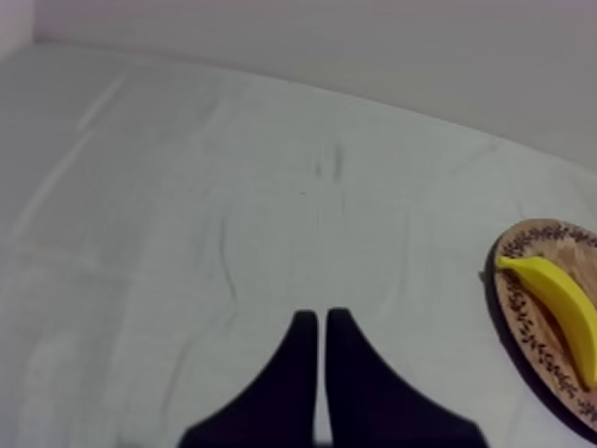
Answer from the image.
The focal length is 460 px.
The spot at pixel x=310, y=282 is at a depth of 380mm.
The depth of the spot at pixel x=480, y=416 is 309mm.
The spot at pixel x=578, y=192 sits 612mm from the camera.
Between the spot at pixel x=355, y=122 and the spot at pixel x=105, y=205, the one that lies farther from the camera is the spot at pixel x=355, y=122.
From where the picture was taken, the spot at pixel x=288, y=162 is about 498mm away.
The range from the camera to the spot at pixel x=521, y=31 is 580mm.
